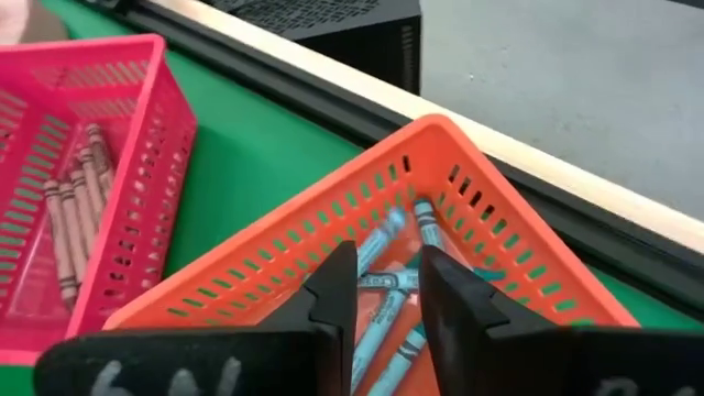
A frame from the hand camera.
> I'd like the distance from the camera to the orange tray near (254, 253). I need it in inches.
approx. 5.5 in
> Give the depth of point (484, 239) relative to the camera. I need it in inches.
approx. 5.9 in
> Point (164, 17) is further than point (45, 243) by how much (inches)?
approx. 1.6 in
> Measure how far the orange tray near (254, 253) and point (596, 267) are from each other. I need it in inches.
approx. 5.9 in
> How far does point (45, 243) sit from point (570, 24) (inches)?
approx. 56.3 in
